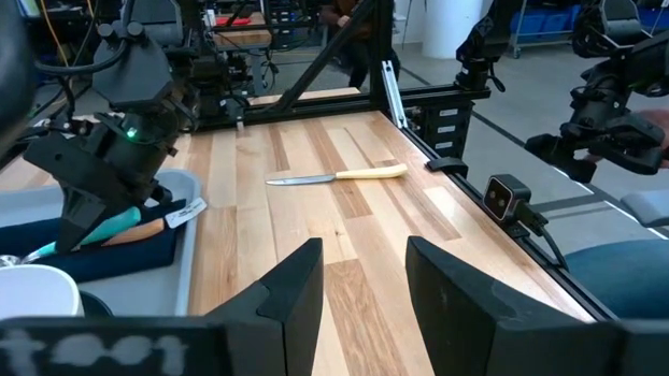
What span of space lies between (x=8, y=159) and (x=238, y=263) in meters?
0.556

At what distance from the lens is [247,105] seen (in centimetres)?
75.9

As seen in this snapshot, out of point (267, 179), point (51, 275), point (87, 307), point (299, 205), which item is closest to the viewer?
point (51, 275)

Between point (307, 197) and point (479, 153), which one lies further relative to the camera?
point (479, 153)

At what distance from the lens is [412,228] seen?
1.440 ft

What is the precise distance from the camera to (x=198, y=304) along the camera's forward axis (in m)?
0.347

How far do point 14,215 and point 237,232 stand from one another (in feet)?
1.049

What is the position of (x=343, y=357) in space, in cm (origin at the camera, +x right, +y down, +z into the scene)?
(0.8, 14.5, 29.5)

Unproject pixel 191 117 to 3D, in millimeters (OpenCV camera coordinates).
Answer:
(-153, -75, 373)

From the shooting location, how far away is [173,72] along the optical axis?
0.342m

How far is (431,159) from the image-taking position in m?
0.592

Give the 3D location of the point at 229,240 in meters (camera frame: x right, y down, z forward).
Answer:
(-0.130, 0.065, 0.430)

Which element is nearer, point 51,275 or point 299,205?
point 51,275

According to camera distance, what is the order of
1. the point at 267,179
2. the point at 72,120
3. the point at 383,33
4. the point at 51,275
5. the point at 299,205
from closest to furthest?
the point at 51,275 < the point at 72,120 < the point at 299,205 < the point at 267,179 < the point at 383,33

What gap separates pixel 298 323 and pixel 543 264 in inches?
15.59

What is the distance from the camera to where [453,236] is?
42.2cm

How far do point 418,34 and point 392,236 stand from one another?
4.630 metres

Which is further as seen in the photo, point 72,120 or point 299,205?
point 299,205

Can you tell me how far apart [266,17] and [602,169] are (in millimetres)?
2273

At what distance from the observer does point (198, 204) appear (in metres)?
0.445

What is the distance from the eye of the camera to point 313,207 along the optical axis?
0.481 meters

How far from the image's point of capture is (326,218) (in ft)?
1.514

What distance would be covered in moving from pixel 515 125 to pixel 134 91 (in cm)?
301.1
